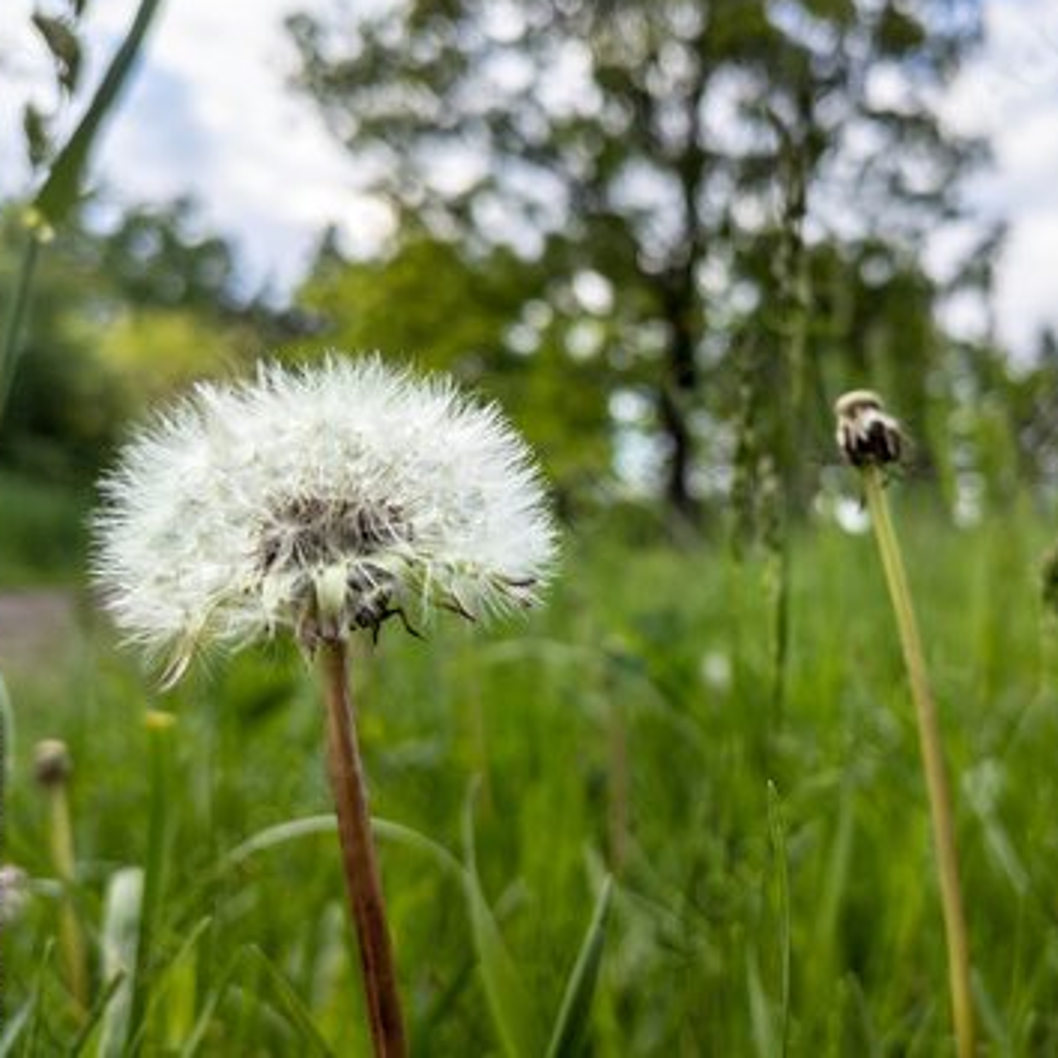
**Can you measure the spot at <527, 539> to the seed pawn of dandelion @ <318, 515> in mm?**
I'd say 20 millimetres.

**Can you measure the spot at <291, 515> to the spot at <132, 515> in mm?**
I'd say 19 millimetres.

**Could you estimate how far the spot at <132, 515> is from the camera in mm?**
The camera is 156 millimetres from the spot at <132, 515>.

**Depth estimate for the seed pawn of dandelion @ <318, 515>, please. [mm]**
149 millimetres.

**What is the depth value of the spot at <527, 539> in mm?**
I'd say 153 millimetres.

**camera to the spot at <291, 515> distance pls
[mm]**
I'd say 149 millimetres.

